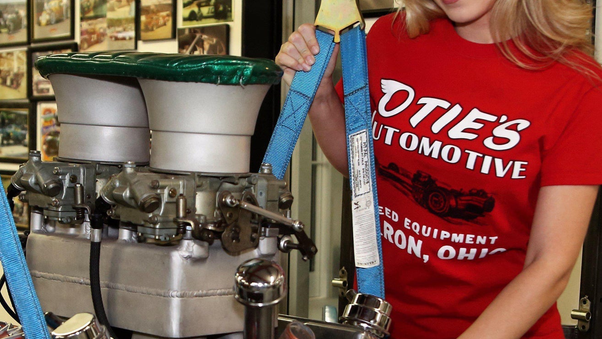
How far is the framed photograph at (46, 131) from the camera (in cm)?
536.3
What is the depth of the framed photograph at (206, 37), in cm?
430.9
